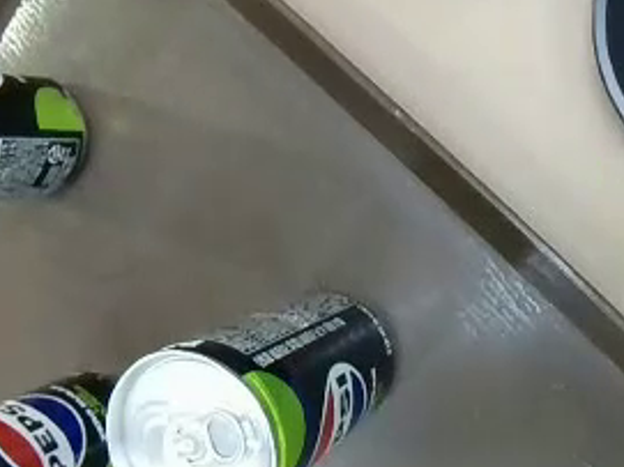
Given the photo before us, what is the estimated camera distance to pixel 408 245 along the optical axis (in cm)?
31.1

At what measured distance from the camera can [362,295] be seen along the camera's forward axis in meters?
0.320

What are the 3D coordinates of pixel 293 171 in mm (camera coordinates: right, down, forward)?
(-7, -24, 326)

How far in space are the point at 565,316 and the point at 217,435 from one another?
14.2 cm

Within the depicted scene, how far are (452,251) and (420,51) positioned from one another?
7.7 centimetres

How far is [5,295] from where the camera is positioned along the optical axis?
386mm

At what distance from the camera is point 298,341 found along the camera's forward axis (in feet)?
0.828

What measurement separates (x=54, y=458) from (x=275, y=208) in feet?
0.425

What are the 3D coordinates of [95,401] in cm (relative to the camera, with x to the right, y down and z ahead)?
(-9.1, 6.8, 33.7)

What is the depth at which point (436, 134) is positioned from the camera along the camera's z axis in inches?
12.18

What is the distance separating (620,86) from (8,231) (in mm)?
278

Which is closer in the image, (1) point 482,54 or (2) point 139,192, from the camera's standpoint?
(1) point 482,54

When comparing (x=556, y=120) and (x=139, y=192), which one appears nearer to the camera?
(x=556, y=120)

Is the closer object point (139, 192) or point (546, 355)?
point (546, 355)

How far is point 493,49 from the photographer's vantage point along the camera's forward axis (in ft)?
0.980

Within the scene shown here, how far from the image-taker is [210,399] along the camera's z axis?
0.698 ft

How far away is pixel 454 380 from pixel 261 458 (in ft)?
0.394

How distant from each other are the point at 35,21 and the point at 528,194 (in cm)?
23.5

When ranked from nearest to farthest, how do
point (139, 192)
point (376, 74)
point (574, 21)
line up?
1. point (574, 21)
2. point (376, 74)
3. point (139, 192)

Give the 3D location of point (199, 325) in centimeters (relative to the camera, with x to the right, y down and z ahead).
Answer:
(-4.8, 3.8, 34.7)

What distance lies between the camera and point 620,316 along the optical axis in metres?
0.284

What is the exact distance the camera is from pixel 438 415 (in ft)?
1.024

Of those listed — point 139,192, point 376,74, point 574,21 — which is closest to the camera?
point 574,21
